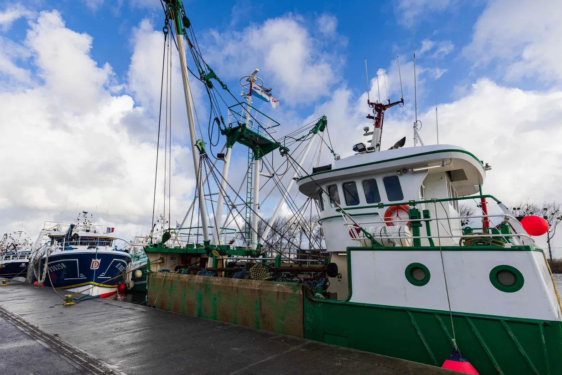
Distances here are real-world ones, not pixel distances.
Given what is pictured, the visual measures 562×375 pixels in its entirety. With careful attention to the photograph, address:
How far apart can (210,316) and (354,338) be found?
480 cm

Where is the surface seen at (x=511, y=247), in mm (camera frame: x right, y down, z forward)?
(3832, 1011, 5247)

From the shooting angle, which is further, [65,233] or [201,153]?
[65,233]

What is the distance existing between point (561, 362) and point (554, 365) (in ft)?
0.42

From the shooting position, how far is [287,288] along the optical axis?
293 inches

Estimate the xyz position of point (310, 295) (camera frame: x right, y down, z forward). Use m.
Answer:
(0.68, 2.56, 7.04)

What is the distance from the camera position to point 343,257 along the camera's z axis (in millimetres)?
8736

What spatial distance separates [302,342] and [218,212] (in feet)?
35.7

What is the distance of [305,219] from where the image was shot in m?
14.1

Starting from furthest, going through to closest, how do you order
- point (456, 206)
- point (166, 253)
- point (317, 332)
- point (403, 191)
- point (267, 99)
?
1. point (267, 99)
2. point (166, 253)
3. point (456, 206)
4. point (403, 191)
5. point (317, 332)

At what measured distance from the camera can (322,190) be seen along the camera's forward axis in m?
9.18

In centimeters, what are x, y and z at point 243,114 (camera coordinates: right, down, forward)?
(-223, -425, 1755)

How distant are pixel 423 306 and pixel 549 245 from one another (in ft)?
196

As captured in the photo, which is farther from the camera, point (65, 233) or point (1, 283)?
point (65, 233)

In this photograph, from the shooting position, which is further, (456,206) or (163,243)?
(163,243)

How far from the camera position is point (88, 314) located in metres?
9.53

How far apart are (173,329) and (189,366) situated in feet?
9.61

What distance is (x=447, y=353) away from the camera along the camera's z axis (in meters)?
5.41

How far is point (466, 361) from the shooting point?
5.17 m

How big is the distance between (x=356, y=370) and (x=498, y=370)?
2.28 m

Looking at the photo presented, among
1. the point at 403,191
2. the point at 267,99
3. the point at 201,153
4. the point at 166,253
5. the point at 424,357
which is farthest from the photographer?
the point at 267,99

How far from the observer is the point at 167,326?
26.3 ft

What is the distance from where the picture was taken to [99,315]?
9260 mm
